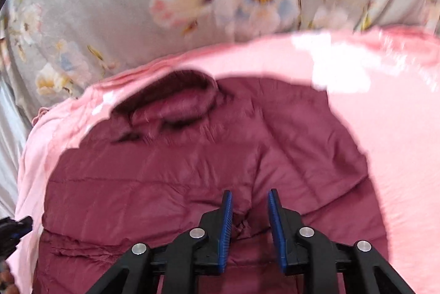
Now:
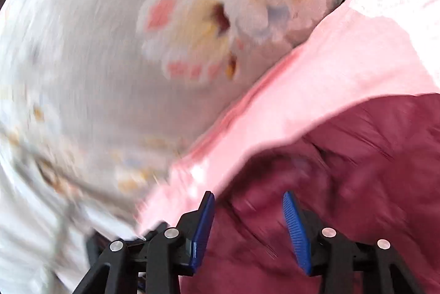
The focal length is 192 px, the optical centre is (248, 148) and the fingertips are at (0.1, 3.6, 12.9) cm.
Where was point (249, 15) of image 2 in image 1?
[225, 4]
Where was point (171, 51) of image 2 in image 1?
out of view
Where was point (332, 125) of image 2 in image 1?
[234, 80]
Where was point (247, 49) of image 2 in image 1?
[207, 23]
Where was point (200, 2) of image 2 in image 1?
out of view
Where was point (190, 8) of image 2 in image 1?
out of view
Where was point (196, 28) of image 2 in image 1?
out of view
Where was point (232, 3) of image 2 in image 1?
out of view
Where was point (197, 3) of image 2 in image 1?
out of view
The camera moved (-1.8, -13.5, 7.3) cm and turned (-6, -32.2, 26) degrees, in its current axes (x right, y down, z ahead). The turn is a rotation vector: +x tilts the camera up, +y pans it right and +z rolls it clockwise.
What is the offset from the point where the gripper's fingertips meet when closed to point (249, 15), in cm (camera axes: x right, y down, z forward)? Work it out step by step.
In image 1: (225, 4)
Lens distortion: too large to triangulate
Depth by eye ~ 24.5 cm
Right of the camera ~ 0.2 cm
Down from the camera ~ -20.7 cm
Offset = (right, down, depth) - fingertips = (0.2, -20.7, 24.5) - (0.1, 3.6, 12.9) = (0.1, -24.3, 11.6) cm
Would the fingertips close on that exact spot? no
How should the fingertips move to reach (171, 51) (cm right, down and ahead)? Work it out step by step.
In image 1: out of view, so can't triangulate
Depth by eye ~ 26.1 cm
Right of the camera ~ -12.2 cm
Down from the camera ~ -15.6 cm
Offset = (right, down, depth) - fingertips = (-12.2, -15.6, 26.1) - (0.1, 3.6, 12.9) = (-12.3, -19.2, 13.2) cm
Would the fingertips close on that exact spot? no
